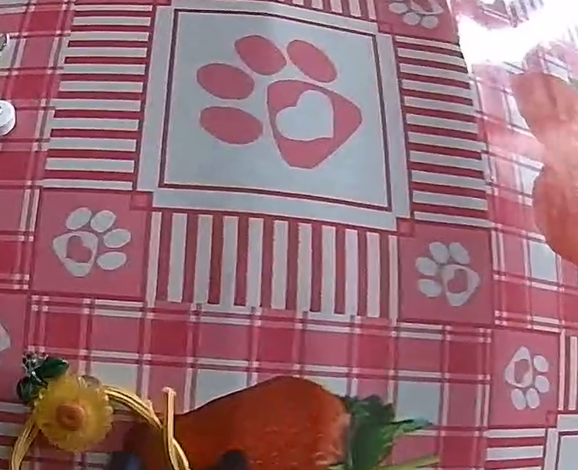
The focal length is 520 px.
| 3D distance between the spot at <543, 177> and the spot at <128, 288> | 5.5 in |
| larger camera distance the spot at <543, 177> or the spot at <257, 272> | The spot at <543, 177> |
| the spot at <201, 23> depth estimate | 6.0 in |
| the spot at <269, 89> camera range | 5.8 in |
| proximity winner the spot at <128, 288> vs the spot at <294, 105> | The spot at <128, 288> |
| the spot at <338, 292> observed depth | 5.3 in |
